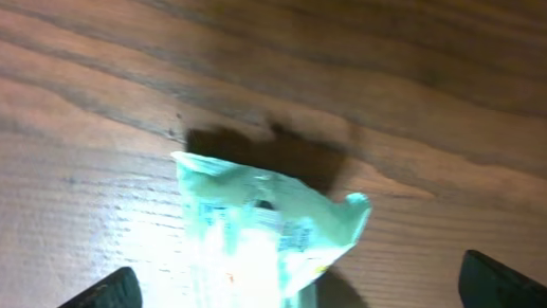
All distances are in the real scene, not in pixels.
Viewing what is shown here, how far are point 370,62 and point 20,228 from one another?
0.170 meters

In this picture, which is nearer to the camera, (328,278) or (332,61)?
(332,61)

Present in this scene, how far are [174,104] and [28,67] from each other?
5.7cm

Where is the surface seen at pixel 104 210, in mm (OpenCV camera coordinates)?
(-75, 25, 155)

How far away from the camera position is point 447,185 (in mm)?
162

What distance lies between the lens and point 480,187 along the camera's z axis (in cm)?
16.3

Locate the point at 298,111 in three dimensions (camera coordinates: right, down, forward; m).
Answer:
(0.011, -0.018, 0.150)

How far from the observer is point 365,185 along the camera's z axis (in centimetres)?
15.9

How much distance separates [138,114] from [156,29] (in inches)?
1.39

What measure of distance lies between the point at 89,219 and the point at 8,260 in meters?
0.042

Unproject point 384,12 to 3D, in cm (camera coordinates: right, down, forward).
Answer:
(4.6, -5.9, 14.2)

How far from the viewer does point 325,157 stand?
0.508 feet

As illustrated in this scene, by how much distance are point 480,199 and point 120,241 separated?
6.85 inches

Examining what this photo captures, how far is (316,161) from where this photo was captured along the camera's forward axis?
0.509 ft

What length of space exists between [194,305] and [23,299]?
0.079 meters

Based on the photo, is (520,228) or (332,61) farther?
(520,228)

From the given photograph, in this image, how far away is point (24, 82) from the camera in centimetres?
14.1

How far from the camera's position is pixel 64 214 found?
0.155m

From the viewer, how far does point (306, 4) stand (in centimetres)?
14.0

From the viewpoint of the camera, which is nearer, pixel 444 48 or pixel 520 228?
pixel 444 48

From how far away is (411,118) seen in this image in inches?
6.01
